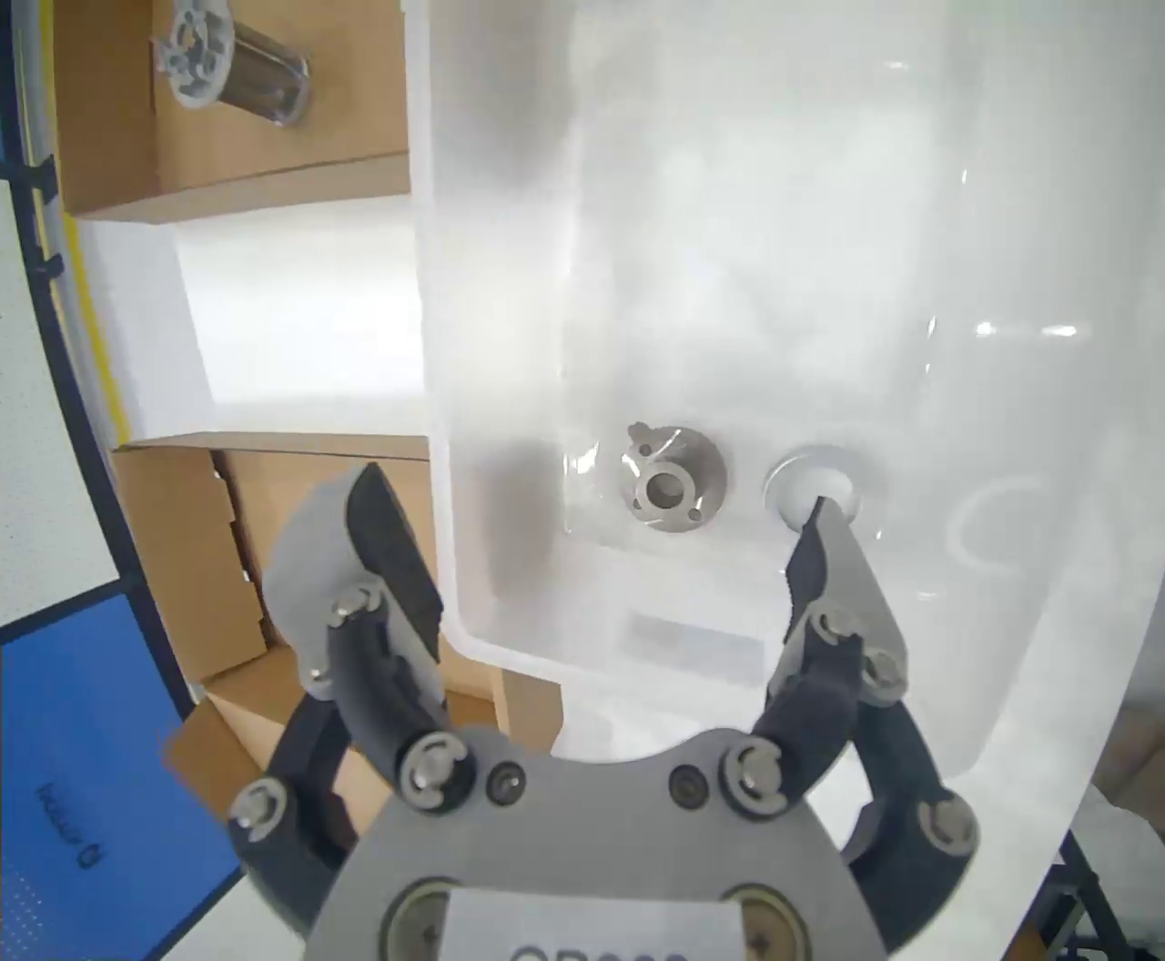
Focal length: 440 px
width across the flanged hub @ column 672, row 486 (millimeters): 52
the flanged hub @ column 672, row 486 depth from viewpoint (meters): 0.215
